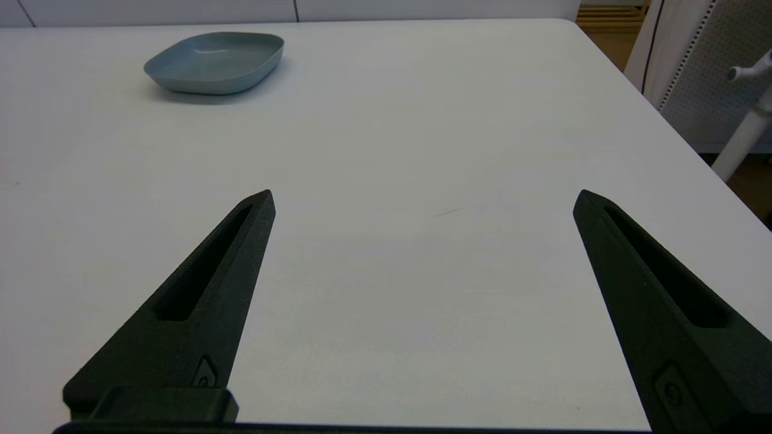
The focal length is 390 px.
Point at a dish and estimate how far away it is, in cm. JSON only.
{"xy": [214, 59], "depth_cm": 51.8}
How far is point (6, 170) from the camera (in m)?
0.359
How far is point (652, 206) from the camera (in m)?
0.327
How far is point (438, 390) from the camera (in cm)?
23.0
